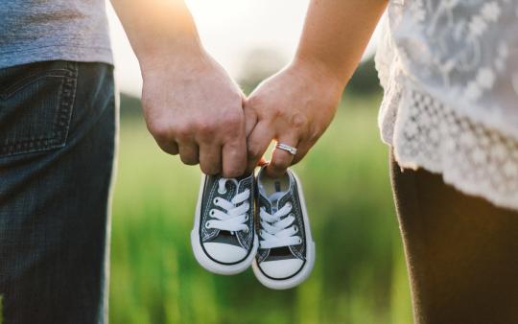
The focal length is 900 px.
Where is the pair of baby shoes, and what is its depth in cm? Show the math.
Position in the image: (254, 228)
Opposite edges: (198, 198), (314, 259)
Apparent size = √((314 − 198)² + (259 − 198)²) = 131 px
Real size ≈ 12.3 cm
Depth = focal length × real size ÷ apparent size = 900 × 12.3 ÷ 131 = 84.5 cm
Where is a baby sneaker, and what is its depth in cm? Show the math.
Position in the image: (282, 232)
Opposite edges: (279, 177), (285, 289)
Apparent size = √((285 − 279)² + (289 − 177)²) = 112 px
Real size ≈ 10.6 cm
Depth = focal length × real size ÷ apparent size = 900 × 10.6 ÷ 112 = 85.2 cm
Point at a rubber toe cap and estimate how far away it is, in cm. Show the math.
Position in the image: (224, 252)
Opposite edges: (203, 246), (245, 256)
Apparent size = √((245 − 203)² + (256 − 246)²) = 43 px
Real size ≈ 3.8 cm
Depth = focal length × real size ÷ apparent size = 900 × 3.8 ÷ 43 = 79.5 cm
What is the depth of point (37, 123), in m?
0.801
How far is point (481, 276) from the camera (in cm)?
61.7
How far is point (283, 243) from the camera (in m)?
0.836
